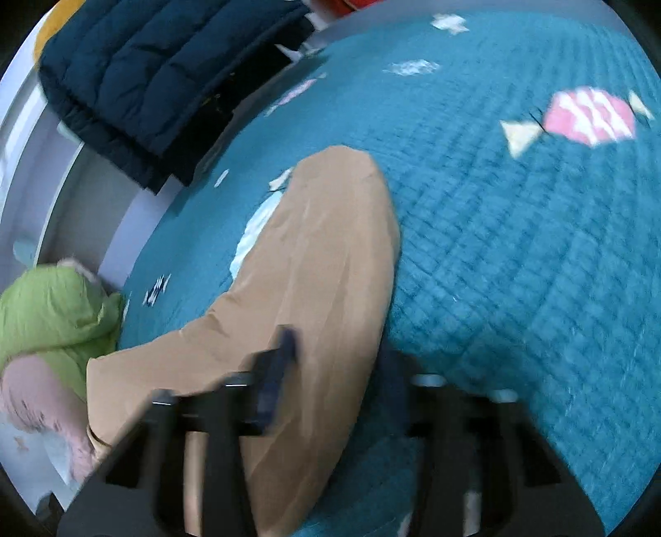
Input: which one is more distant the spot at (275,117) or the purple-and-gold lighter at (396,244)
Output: not in frame
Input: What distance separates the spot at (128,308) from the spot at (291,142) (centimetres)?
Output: 62.4 cm
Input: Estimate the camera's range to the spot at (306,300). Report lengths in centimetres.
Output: 13.9 cm
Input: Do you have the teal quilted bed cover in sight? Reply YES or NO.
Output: YES
